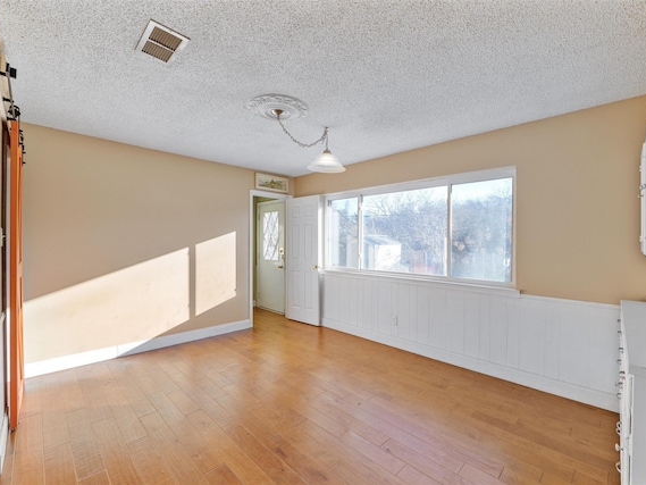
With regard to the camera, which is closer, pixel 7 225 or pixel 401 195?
pixel 7 225

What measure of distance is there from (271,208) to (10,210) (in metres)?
3.97

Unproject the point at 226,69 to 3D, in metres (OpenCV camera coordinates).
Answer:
(-0.63, -1.14, 2.09)

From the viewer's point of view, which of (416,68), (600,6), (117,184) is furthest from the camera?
(117,184)

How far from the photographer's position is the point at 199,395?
9.05 feet

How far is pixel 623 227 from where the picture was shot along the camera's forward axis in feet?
7.74

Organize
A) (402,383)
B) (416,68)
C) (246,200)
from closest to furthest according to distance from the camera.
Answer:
(416,68) < (402,383) < (246,200)

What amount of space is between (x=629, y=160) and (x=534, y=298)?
52.2 inches

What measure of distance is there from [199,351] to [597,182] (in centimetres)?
438

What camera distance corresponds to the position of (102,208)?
356cm

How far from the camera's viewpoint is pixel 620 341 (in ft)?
7.15

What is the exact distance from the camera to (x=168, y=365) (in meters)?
3.42

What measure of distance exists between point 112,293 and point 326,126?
119 inches

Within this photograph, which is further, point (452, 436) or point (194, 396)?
point (194, 396)

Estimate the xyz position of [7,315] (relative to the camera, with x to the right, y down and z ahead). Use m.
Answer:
(-2.21, 0.51, 2.29)

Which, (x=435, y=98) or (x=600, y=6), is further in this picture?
(x=435, y=98)

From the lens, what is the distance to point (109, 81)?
2296 millimetres

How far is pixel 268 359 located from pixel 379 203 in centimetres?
246

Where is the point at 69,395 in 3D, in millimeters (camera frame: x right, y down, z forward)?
(-2185, 1327, 2796)

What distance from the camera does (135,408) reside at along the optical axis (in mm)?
2584

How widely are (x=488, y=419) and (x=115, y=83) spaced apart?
12.3 feet

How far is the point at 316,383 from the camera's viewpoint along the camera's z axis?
9.70 ft

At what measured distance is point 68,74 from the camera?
2.23 metres
